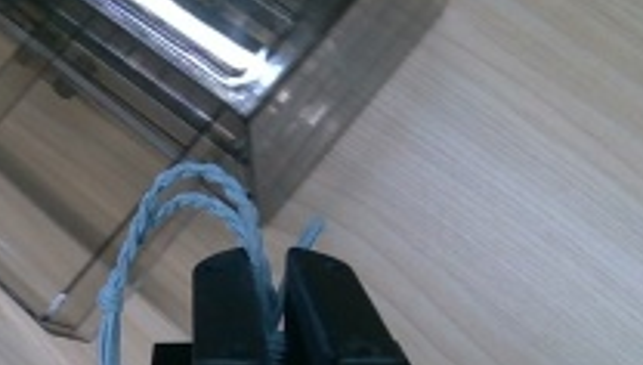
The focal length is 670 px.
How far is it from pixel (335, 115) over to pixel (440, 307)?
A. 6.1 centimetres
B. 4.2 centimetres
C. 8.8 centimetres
C
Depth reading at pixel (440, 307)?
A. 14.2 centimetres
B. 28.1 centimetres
B
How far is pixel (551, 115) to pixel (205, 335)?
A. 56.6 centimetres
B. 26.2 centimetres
B
